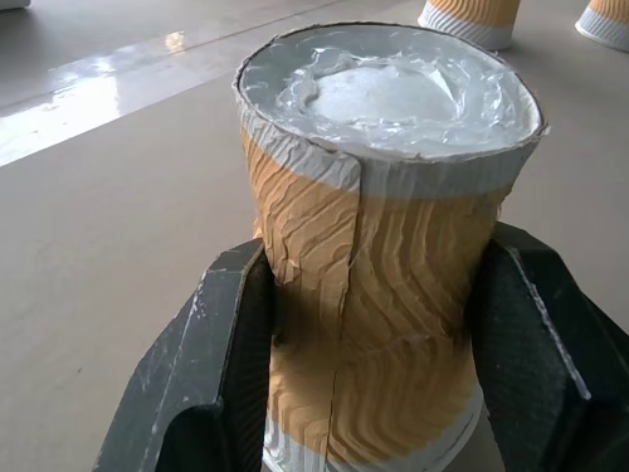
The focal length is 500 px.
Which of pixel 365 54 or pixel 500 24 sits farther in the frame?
pixel 500 24

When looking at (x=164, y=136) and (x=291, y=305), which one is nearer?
(x=291, y=305)

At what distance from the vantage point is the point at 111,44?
10.95 inches

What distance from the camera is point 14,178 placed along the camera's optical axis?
0.183 metres

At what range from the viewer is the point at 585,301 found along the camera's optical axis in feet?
0.229

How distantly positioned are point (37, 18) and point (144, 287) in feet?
0.739

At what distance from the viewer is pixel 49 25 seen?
28.3cm

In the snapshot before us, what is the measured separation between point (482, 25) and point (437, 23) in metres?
0.032

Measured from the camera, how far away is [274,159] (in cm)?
7.8

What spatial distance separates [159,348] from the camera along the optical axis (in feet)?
0.228

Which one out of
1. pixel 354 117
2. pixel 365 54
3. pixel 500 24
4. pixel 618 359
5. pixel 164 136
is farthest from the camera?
pixel 500 24

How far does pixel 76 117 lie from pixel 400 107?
0.181 m

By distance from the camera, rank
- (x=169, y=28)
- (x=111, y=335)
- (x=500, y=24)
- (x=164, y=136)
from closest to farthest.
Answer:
(x=111, y=335) → (x=164, y=136) → (x=169, y=28) → (x=500, y=24)

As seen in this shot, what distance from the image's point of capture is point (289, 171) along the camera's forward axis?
0.076 meters

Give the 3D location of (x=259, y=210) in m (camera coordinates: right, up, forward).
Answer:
(-0.010, 0.005, 0.091)

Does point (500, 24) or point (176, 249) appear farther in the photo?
point (500, 24)

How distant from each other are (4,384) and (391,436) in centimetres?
9.4

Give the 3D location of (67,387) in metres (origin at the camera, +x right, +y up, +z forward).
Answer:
(-0.061, -0.037, 0.125)

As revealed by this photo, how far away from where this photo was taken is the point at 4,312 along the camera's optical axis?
138 mm

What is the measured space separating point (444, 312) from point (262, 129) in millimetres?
43

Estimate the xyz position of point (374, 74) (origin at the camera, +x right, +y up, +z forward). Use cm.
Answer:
(1.2, 3.3, 10.0)

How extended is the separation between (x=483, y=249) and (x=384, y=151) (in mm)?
28

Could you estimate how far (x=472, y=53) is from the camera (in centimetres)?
10.5
